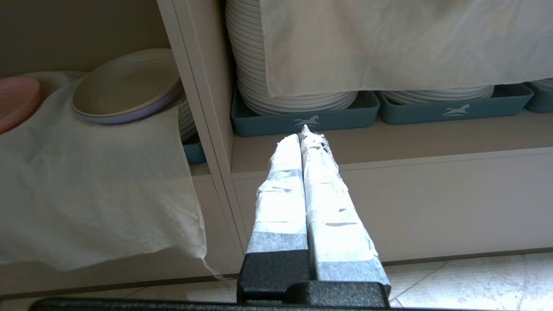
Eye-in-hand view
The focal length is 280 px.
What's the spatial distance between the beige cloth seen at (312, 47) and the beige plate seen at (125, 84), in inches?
13.1
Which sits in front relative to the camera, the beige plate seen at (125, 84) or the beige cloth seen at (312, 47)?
beige cloth
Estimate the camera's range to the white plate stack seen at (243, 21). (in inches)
15.3
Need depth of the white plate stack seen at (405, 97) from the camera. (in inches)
18.1
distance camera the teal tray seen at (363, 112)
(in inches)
18.1
